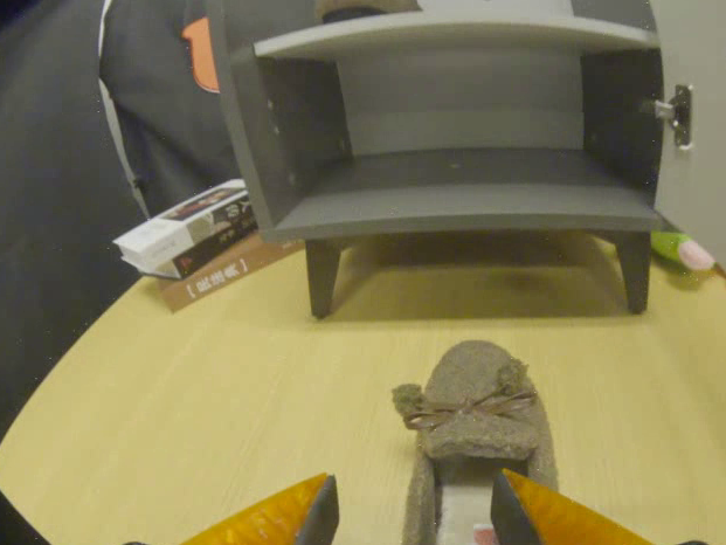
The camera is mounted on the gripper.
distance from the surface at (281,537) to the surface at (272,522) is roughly 0.4 inches
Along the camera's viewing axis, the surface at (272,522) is 3.7 inches out.
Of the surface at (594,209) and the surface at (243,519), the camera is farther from the surface at (594,209).
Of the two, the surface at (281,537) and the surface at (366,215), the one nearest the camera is the surface at (281,537).
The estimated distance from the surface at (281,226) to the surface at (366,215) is 2.8 inches.
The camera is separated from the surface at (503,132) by 18.0 inches.
